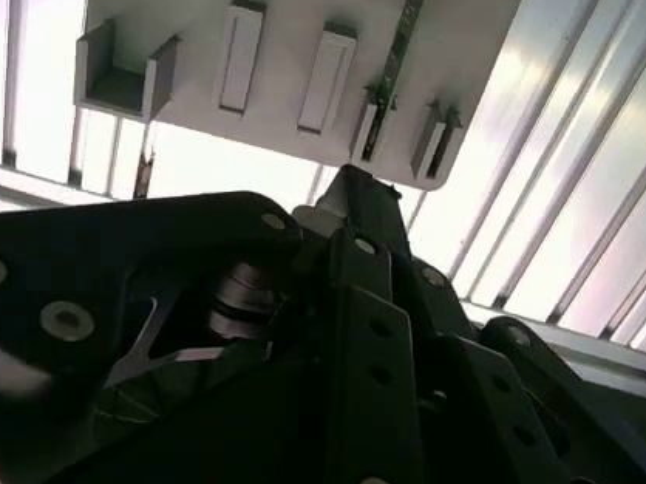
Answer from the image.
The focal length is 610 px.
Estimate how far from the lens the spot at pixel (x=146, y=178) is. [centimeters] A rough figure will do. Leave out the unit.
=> 37
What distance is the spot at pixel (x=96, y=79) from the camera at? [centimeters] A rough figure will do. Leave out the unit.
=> 30
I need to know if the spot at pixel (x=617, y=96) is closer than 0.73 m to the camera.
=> Yes
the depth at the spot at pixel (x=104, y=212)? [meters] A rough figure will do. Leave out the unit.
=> 0.09
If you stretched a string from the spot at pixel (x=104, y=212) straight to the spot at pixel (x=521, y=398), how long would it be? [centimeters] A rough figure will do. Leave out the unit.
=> 7
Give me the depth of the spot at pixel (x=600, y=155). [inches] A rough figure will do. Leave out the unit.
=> 14
